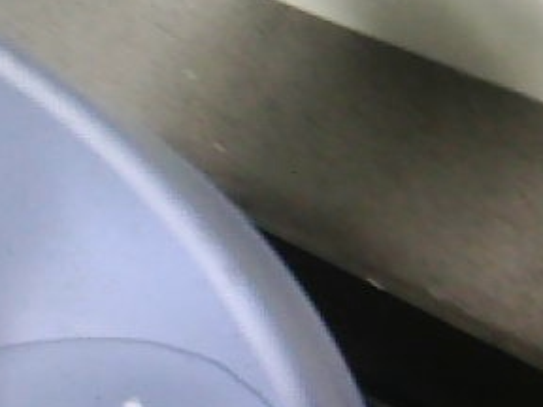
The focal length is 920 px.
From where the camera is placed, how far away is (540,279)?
350 millimetres

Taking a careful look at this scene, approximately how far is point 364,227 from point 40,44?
0.662 feet

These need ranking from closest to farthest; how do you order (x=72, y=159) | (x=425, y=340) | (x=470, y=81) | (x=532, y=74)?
(x=72, y=159)
(x=425, y=340)
(x=532, y=74)
(x=470, y=81)

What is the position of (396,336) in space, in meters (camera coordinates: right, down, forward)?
(0.048, 0.051, 0.348)

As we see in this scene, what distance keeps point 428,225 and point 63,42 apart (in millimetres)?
215

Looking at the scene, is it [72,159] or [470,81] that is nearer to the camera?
[72,159]

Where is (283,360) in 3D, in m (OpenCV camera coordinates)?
(0.001, 0.018, 0.104)

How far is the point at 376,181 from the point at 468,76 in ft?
0.216

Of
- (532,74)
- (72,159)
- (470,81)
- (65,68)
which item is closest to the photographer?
(72,159)

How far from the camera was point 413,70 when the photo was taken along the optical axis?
0.416m

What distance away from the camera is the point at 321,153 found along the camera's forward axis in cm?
40.7

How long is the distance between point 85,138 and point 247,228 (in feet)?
0.079

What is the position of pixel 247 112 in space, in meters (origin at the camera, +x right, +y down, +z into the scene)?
(-0.010, -0.042, 0.429)

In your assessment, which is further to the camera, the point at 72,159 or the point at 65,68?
the point at 65,68

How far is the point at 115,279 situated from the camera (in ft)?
0.501

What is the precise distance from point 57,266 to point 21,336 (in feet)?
0.054

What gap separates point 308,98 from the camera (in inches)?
16.69

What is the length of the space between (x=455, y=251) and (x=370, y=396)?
70mm

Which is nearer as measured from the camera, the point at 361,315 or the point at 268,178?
the point at 361,315

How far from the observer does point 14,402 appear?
16.4 centimetres

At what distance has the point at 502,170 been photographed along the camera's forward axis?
37.9 centimetres

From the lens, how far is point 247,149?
1.373 feet

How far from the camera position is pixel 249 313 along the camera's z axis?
108 millimetres
